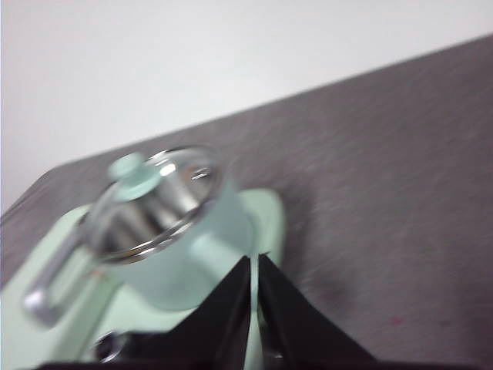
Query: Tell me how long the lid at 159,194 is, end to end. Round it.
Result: ~6 in
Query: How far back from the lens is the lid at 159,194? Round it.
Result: ~14 in
